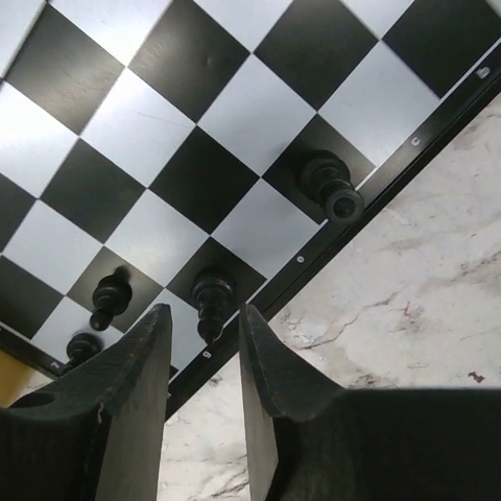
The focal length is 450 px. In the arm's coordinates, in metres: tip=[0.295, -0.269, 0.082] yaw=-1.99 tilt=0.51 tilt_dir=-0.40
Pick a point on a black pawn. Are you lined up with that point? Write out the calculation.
Black pawn: at (214, 284)
Where the gripper would land: (209, 262)
Offset right in the picture ≈ 0.003 m
Offset up in the picture ≈ -0.009 m
Picture right, in the arm's axes = (cos(yaw), sin(yaw)) = (cos(-1.99), sin(-1.99)) = (-0.407, -0.913)
Picture up, in the arm's axes = (-sin(yaw), cos(yaw)) = (0.913, -0.407)
Move = offset right × picture right + offset up × picture up = 0.003 × (-0.407, -0.913) + (-0.009) × (0.913, -0.407) = (-0.009, 0.001) m
Goal = tip + move = (0.295, -0.269) + (-0.009, 0.001) = (0.286, -0.268) m
Length of the move = √((-0.009)² + 0.001²) = 0.009 m
Lined up (within 0.02 m)? 0.009 < 0.02, so yes
